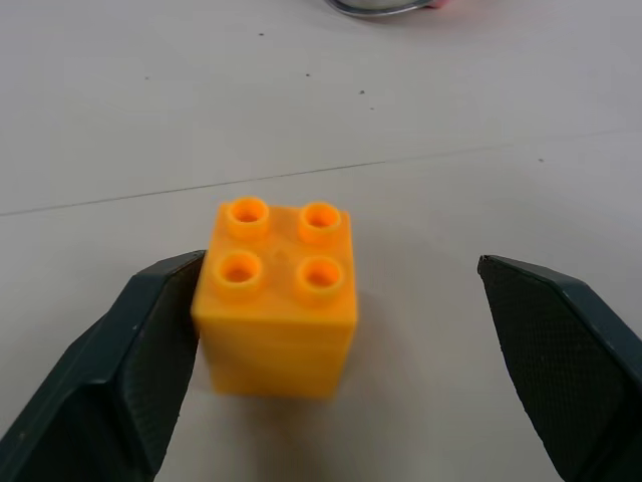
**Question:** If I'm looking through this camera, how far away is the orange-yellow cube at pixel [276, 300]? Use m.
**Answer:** 0.081

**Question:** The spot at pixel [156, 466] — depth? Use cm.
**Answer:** 6.6

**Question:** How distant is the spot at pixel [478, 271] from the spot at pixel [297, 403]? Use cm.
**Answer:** 5.8

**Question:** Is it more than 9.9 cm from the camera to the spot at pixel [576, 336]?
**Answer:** no

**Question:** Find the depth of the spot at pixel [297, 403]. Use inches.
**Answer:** 4.0

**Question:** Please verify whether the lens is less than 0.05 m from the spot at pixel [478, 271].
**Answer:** no

